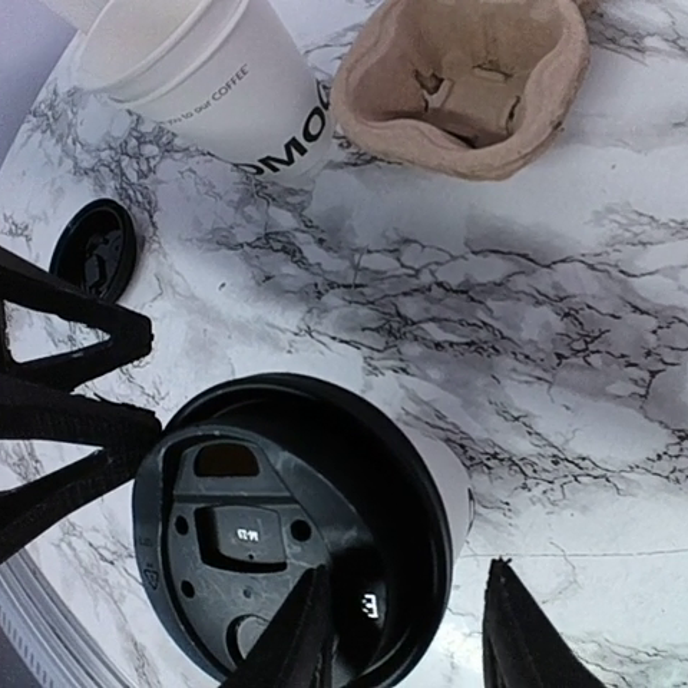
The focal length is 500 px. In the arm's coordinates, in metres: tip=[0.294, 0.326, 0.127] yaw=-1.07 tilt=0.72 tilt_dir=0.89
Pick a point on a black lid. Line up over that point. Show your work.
Black lid: pixel (93, 258)
Spot straight below the gripper: (408, 590)
Gap right in the picture ≈ -0.273 m
Gap up in the picture ≈ 0.154 m
Picture right, in the arm's axes = (cos(yaw), sin(yaw)) = (cos(-1.07), sin(-1.07)) = (0.480, -0.877)
Picture up, in the arm's axes = (-sin(yaw), cos(yaw)) = (0.877, 0.480)
Move = gap right × picture right + gap up × picture up = -0.273 × (0.480, -0.877) + 0.154 × (0.877, 0.480) = (0.004, 0.313) m
Target = tip + move = (0.294, 0.326) + (0.004, 0.313) = (0.298, 0.639) m
Length of the move = √(0.004² + 0.313²) = 0.313 m
Lined up already (within 0.02 m)? 0.313 ≥ 0.02, so no
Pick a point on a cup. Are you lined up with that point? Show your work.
Cup: pixel (278, 476)
Spot straight below the gripper: (408, 590)
Gap right in the picture ≈ -0.024 m
Gap up in the picture ≈ 0.025 m
Picture right, in the arm's axes = (cos(yaw), sin(yaw)) = (cos(-1.07), sin(-1.07)) = (0.480, -0.877)
Picture up, in the arm's axes = (-sin(yaw), cos(yaw)) = (0.877, 0.480)
Move = gap right × picture right + gap up × picture up = -0.024 × (0.480, -0.877) + 0.025 × (0.877, 0.480) = (0.010, 0.033) m
Target = tip + move = (0.294, 0.326) + (0.010, 0.033) = (0.304, 0.359) m
Length of the move = √(0.010² + 0.033²) = 0.034 m
Lined up (within 0.02 m)? 0.034 ≥ 0.02, so no
